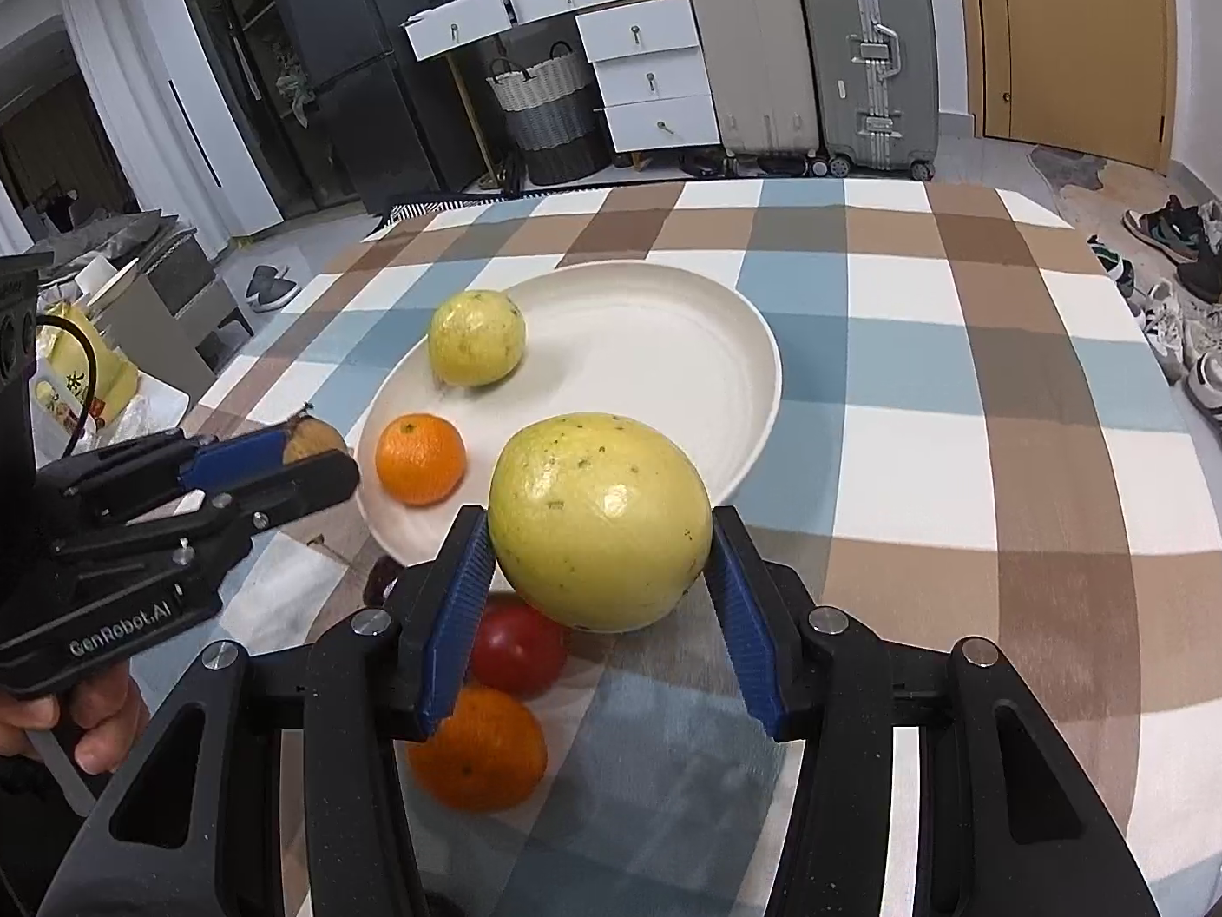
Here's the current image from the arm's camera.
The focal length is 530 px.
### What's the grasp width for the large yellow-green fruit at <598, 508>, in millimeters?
About 50 millimeters.

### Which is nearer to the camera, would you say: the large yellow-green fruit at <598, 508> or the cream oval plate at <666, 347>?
The large yellow-green fruit.

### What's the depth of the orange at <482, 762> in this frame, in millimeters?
About 144 millimeters.

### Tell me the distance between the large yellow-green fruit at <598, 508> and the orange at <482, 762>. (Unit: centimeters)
About 11.4 centimeters.

